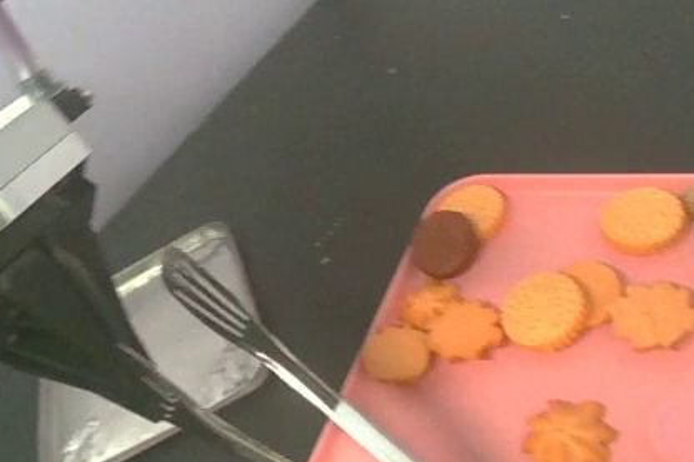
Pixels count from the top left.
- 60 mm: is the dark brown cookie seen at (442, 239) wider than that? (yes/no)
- No
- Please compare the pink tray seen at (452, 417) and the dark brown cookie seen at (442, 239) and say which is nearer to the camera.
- The pink tray
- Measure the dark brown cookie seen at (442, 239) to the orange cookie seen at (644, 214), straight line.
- 117 mm
